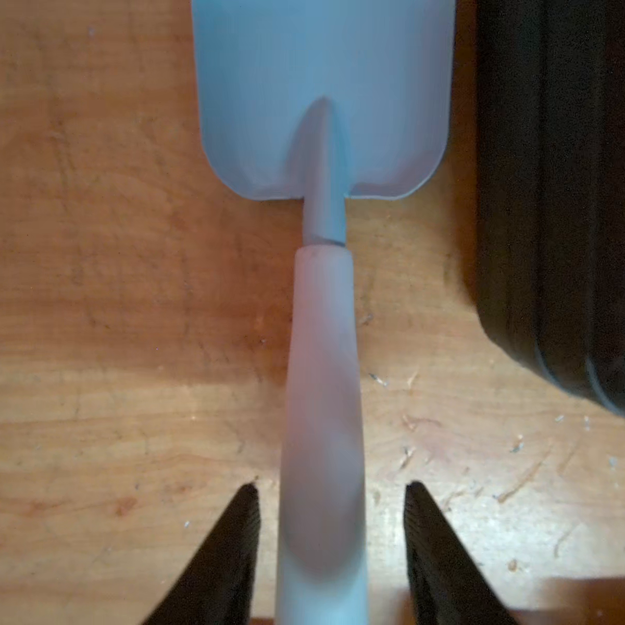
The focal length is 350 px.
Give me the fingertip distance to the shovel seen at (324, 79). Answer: My estimate: 11.4 centimeters.
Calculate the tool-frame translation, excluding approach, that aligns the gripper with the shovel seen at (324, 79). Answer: Move 0.1 centimeters left and 9.6 centimeters up.
